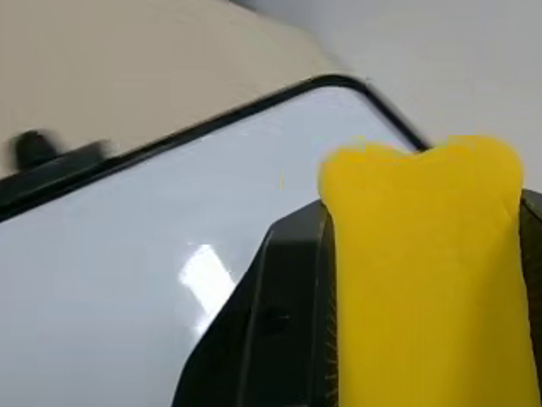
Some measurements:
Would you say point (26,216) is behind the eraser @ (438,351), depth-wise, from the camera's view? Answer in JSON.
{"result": true}
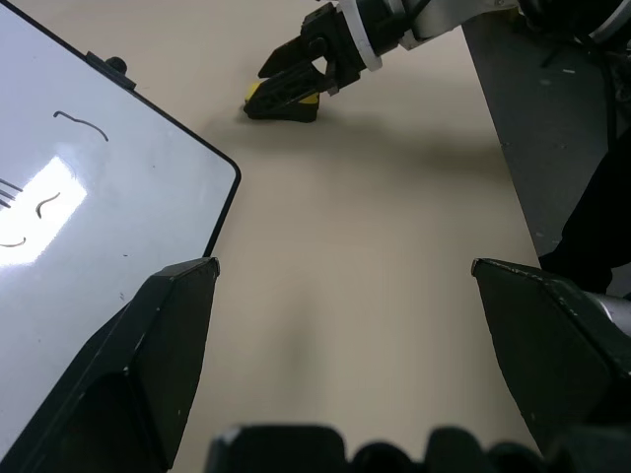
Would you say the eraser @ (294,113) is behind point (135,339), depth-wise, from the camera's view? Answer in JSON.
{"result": true}
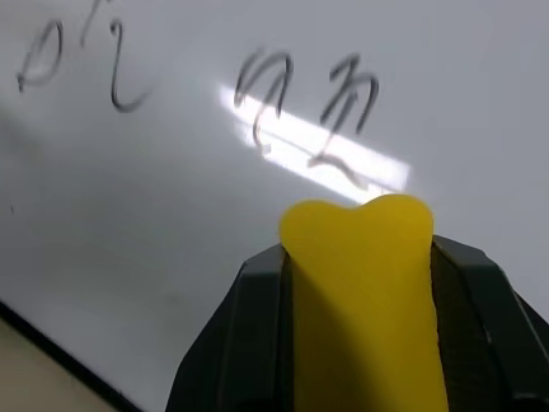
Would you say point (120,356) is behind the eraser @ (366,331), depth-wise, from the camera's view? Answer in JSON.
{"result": true}
